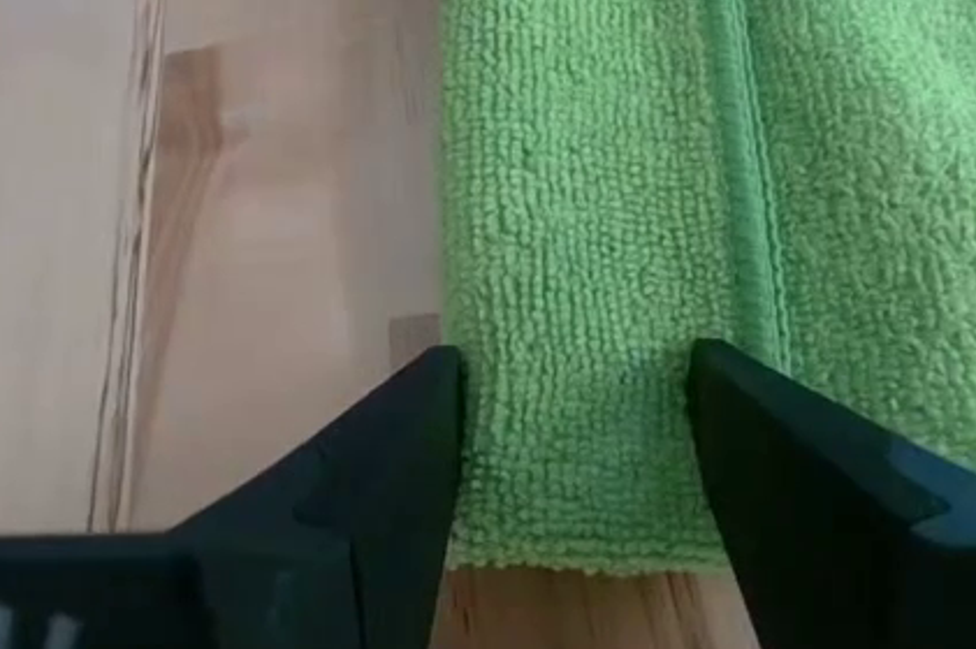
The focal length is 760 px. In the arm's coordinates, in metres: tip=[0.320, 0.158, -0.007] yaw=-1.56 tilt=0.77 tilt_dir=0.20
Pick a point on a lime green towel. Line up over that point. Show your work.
Lime green towel: at (840, 133)
Spot straight below the gripper: (577, 376)
Error right in the picture ≈ 0.042 m
Error up in the picture ≈ 0.038 m
Picture right, in the arm's axes = (cos(yaw), sin(yaw)) = (cos(-1.56), sin(-1.56)) = (0.011, -1.000)
Picture up, in the arm's axes = (-sin(yaw), cos(yaw)) = (1.000, 0.011)
Move = error right · picture right + error up · picture up = 0.042 · (0.011, -1.000) + 0.038 · (1.000, 0.011) = (0.038, -0.042) m
New position = tip + move = (0.320, 0.158) + (0.038, -0.042) = (0.358, 0.116) m
Length of the move = √(0.038² + (-0.042)²) = 0.057 m
Lined up before the move (within 0.02 m)? 0.057 ≥ 0.02, so no
